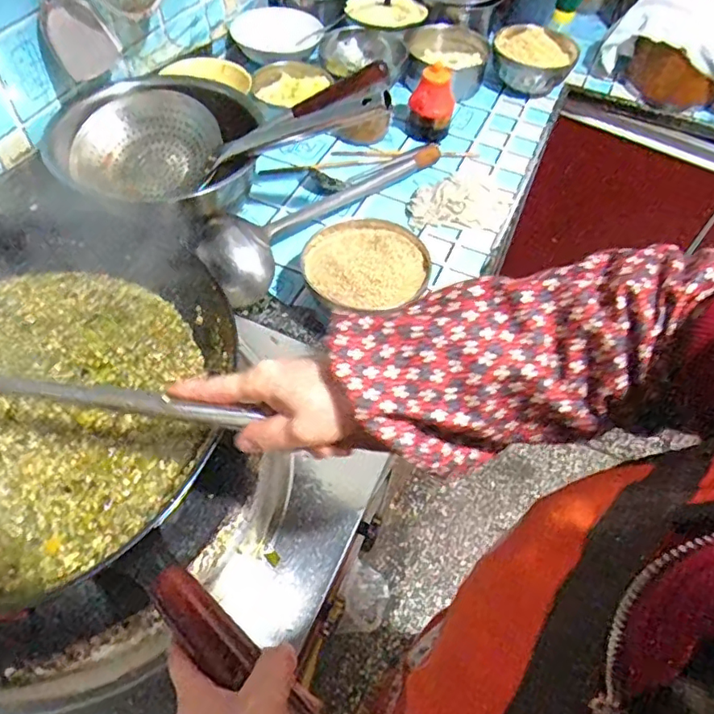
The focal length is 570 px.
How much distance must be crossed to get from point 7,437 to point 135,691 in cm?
23.4

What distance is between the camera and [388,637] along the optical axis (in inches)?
47.71

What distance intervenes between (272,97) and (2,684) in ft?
2.781

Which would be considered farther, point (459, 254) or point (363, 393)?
point (459, 254)

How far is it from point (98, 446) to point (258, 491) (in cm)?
14.8

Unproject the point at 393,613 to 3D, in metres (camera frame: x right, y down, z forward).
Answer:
(0.080, 0.561, 1.241)

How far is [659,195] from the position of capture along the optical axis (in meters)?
1.251

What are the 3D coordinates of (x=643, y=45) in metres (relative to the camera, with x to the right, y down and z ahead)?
(0.499, -0.542, 0.989)

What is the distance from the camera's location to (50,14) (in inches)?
26.66

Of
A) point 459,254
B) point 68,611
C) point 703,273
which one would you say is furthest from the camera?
point 459,254

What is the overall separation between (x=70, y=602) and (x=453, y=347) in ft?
1.176

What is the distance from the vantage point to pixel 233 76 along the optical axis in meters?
0.893

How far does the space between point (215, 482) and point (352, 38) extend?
82.6 centimetres

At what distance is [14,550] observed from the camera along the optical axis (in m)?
0.416

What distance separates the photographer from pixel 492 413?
0.345 metres

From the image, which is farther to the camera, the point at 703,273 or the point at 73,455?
the point at 73,455

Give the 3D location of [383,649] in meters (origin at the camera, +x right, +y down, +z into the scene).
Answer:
(0.055, 0.618, 1.198)

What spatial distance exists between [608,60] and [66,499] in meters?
1.128

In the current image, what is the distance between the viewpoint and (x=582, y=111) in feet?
3.621

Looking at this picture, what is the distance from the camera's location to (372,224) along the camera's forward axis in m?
0.725

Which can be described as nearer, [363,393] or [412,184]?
[363,393]

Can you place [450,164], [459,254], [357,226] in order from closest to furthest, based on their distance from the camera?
[357,226] → [459,254] → [450,164]

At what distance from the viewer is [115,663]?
0.465 m
